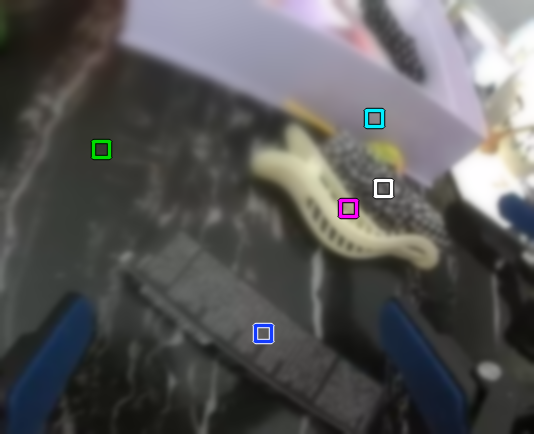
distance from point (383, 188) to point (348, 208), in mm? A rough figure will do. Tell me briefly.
As the crow flies, point (383, 188) to point (348, 208) is 20 millimeters.

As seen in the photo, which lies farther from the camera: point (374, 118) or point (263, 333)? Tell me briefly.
Comparing point (374, 118) with point (263, 333), the object at greater depth is point (374, 118).

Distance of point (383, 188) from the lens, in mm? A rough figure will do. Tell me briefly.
Measured from the camera, point (383, 188) is 165 millimeters away.

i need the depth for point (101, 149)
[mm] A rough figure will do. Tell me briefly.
The z-distance from the camera to point (101, 149) is 145 millimeters.

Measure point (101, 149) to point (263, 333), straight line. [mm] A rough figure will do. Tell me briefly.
The segment joining point (101, 149) and point (263, 333) has a length of 107 millimeters.

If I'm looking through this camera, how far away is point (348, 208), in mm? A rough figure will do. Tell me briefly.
The camera is separated from point (348, 208) by 165 millimeters.

